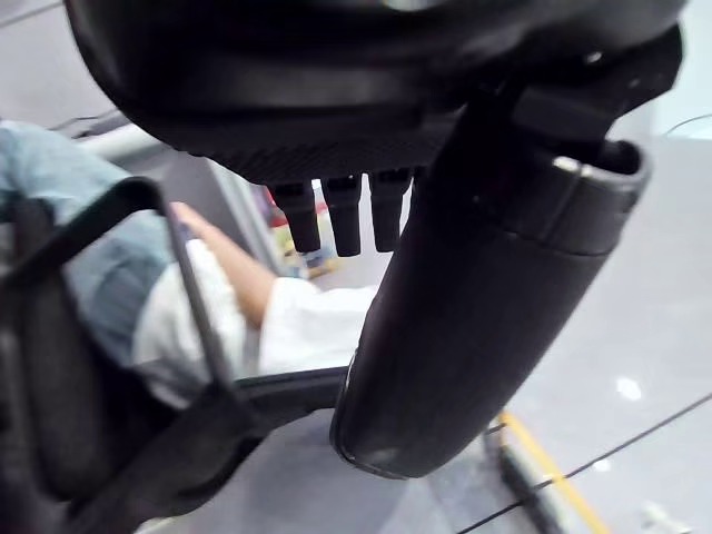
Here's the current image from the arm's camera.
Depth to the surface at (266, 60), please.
about 4.3 cm
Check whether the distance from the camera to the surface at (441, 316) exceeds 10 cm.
no
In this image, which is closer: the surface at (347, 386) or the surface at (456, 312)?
the surface at (456, 312)
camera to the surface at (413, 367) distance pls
about 7.6 cm
